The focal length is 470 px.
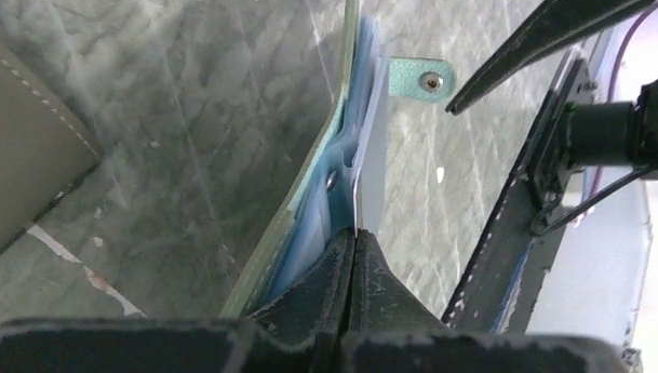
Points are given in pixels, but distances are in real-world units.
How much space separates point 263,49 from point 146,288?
0.337ft

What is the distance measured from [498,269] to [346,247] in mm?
274

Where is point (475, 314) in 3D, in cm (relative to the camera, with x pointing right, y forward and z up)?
(11.0, 33.7, -9.5)

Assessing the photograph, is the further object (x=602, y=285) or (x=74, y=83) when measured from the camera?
(x=602, y=285)

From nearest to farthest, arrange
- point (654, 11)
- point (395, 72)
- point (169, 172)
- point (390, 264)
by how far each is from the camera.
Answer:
point (169, 172), point (395, 72), point (390, 264), point (654, 11)

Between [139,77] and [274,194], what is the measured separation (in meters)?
0.070

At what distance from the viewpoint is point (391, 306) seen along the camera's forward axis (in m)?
0.085

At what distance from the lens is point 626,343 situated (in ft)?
2.358

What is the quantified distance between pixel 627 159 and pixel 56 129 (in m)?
0.431

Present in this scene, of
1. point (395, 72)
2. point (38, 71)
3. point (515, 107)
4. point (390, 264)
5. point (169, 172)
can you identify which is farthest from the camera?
point (515, 107)

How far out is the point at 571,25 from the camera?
4.61 inches

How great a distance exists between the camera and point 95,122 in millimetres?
154

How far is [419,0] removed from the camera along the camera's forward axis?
27.6cm

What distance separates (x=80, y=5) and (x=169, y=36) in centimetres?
2.8

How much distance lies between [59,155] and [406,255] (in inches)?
7.50

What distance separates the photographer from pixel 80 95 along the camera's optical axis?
0.150 metres

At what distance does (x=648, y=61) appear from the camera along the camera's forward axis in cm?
62.7

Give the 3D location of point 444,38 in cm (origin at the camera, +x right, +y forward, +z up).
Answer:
(7.6, 29.7, 9.6)

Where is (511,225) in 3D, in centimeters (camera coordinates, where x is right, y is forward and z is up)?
(15.3, 37.6, -3.3)

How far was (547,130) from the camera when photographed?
418mm

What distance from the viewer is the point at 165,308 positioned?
0.562 feet

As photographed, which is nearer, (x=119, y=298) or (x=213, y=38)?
(x=119, y=298)
